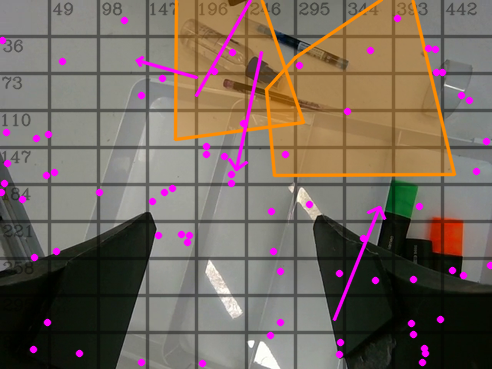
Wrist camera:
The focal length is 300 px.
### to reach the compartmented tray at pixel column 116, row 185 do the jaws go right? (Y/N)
N.

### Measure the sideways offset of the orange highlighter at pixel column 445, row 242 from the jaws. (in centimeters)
Right: 18.4 cm.

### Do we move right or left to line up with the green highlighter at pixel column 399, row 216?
Right.

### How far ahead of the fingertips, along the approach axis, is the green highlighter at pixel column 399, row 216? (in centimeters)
About 7.3 cm.

